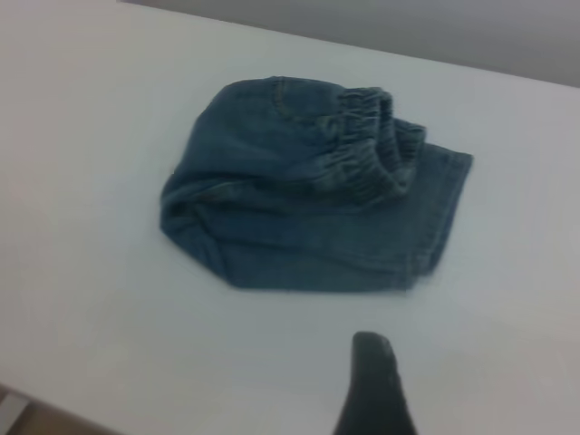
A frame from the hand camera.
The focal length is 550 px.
Are the camera and the whole shorts at 309,190 separated by more than 270 millimetres?

yes

How far is point 97,93 from me, looking through this camera (millimetres)? Tell me briefly.

688 millimetres, roughly.

Depth of point 473,218 from the viewer (millimetres)? Tell me briefly.

568 millimetres.

Checking: how far is point 86,343 from my camera right now (millimetres)? Tell me briefly.

458 millimetres.

Work out how far point 45,294 is from the camera's viewpoint. Give it in millimetres. Tell me briefly.

487 millimetres or so.

Give me the depth of point 248,173. Give it in millimetres. Answer in a sentence.

The camera is 533 millimetres from point 248,173.

Along the viewing direction, how far away is point 297,227 (millimetres)? Tell me briefly.

Maybe 529 millimetres.

What's the depth of point 390,265 in this frame (millimetres)? Tell me briefly.

Close to 512 millimetres.

